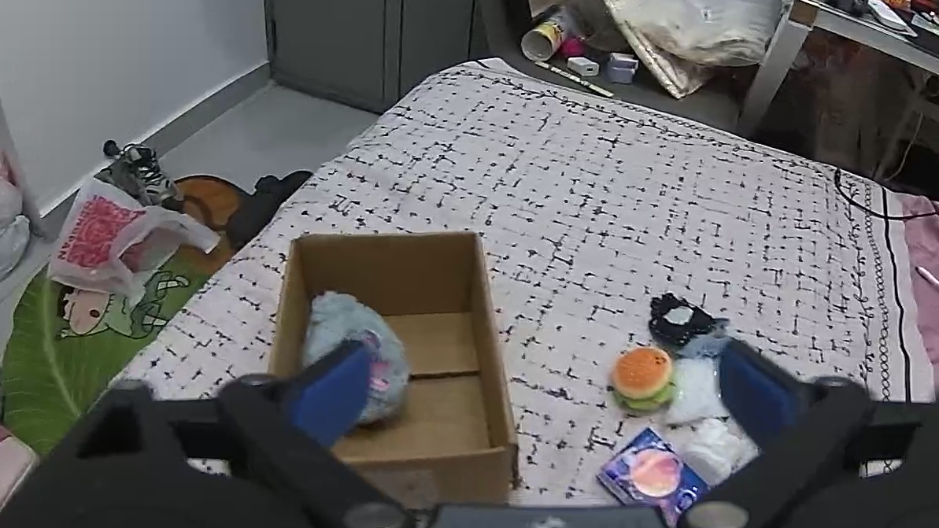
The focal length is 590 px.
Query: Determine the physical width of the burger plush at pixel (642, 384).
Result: 0.050 m.
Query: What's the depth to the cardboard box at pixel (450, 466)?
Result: 0.322 m.
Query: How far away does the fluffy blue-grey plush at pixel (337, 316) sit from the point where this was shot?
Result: 0.415 m.
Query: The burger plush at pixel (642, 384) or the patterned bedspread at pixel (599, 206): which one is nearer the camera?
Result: The burger plush.
